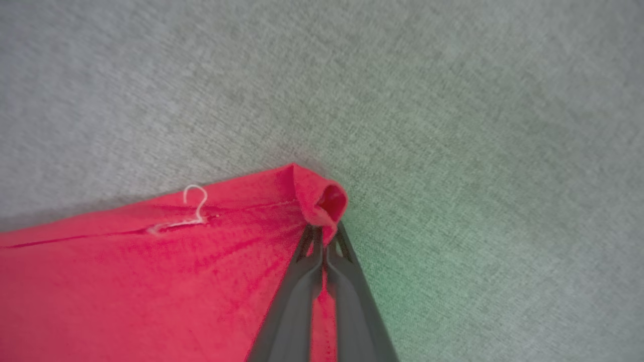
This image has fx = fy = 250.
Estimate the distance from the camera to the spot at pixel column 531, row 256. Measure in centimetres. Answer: 11 cm.
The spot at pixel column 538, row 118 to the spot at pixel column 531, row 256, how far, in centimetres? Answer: 6 cm.
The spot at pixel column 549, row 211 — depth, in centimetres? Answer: 11 cm.
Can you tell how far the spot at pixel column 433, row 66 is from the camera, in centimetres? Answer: 9 cm.
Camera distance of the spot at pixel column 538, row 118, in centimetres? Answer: 10 cm.
